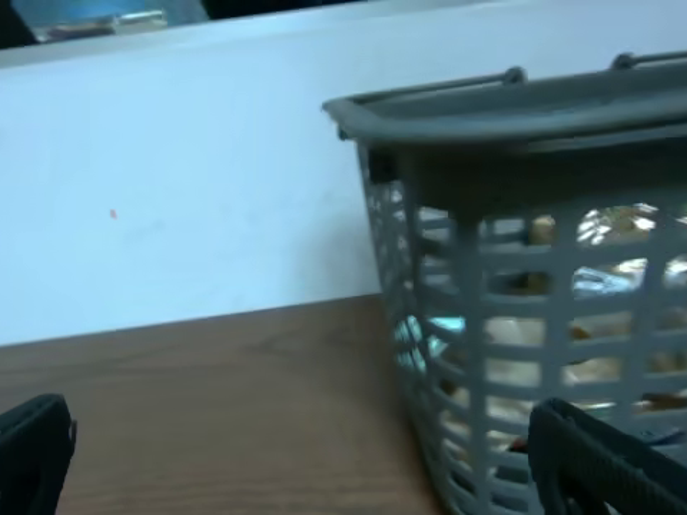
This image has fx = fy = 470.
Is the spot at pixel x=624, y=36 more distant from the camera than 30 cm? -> Yes.
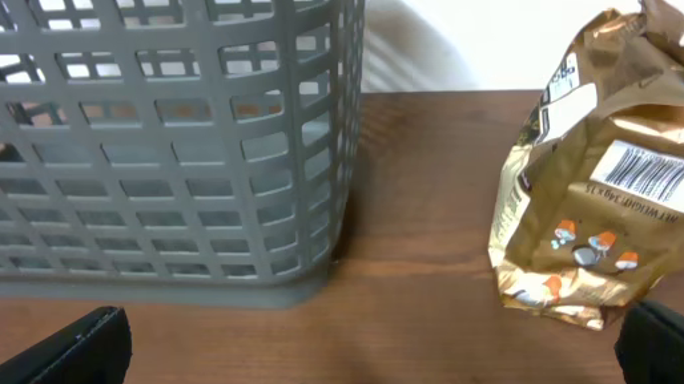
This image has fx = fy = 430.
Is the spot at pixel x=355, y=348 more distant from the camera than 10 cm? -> Yes.
